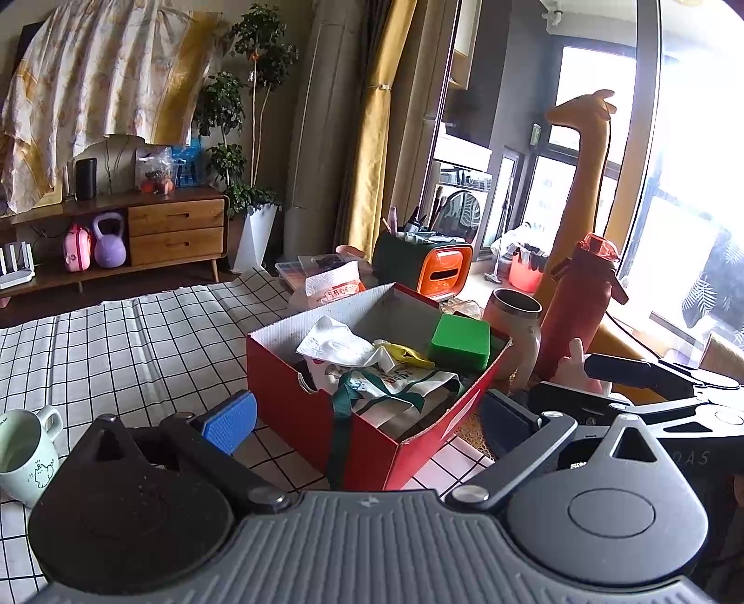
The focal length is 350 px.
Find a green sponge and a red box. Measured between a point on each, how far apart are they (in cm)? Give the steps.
Green sponge: pixel (461, 343), depth: about 38.6 cm
Red box: pixel (394, 313), depth: about 55.3 cm
Offset across the image: about 7.2 cm
Depth offset = 55.3 - 38.6 = 16.7 cm
Distance = sqrt(offset across the image^2 + depth offset^2) = sqrt(7.2^2 + 16.7^2) = 18.2 cm
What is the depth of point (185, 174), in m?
1.589
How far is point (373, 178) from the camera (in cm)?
168.0
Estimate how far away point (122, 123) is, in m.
1.168
